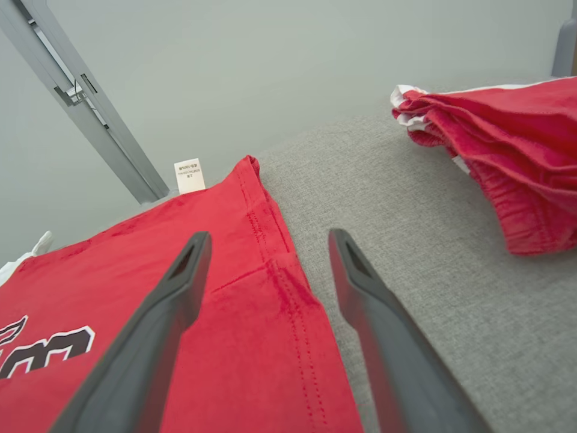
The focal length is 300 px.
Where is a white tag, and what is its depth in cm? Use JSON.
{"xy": [190, 182], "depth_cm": 29.2}
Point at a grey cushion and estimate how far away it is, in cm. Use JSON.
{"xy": [527, 320], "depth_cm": 12.1}
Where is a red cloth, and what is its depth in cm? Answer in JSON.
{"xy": [546, 139], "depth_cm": 11.7}
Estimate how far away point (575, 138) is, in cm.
10.6
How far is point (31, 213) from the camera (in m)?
0.625
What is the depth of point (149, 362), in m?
0.063
